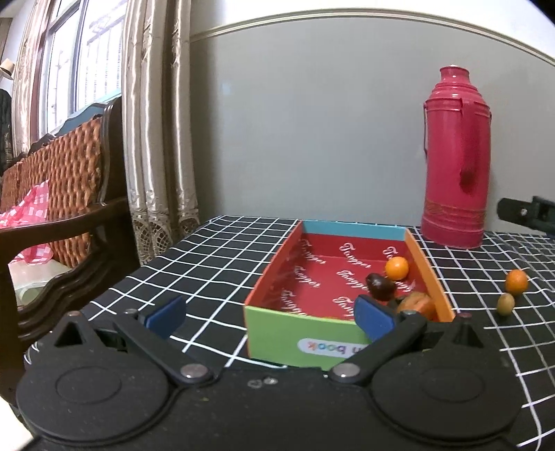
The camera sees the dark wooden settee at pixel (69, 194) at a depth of 26 in.
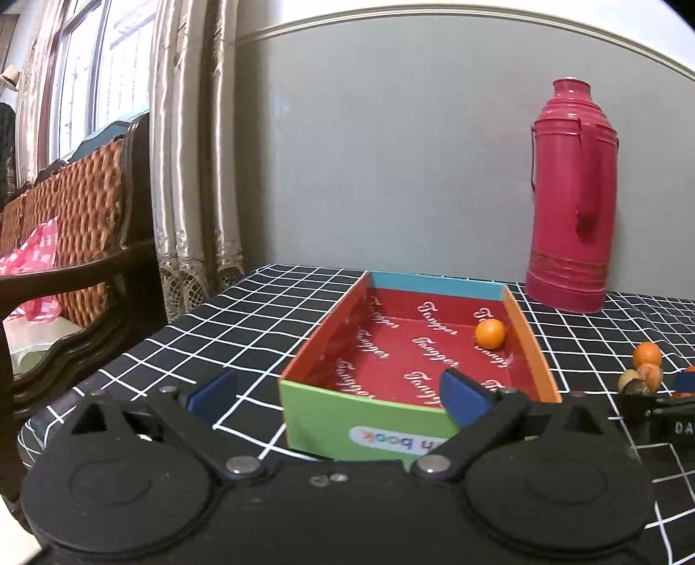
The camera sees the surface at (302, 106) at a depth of 23 in.
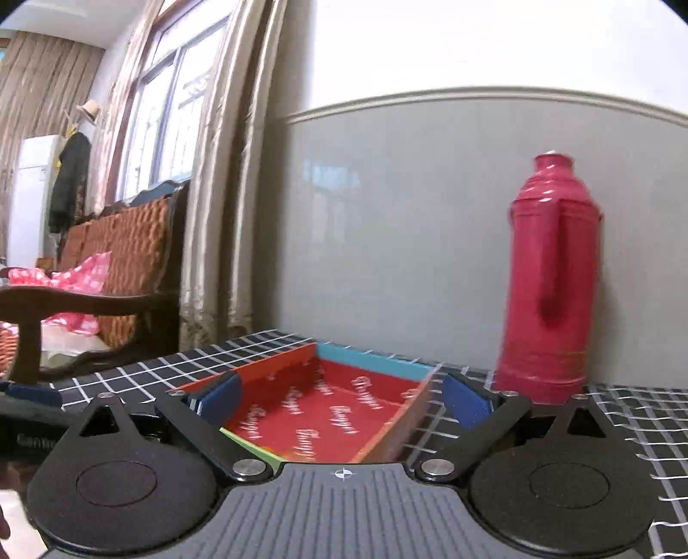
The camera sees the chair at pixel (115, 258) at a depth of 37 in.
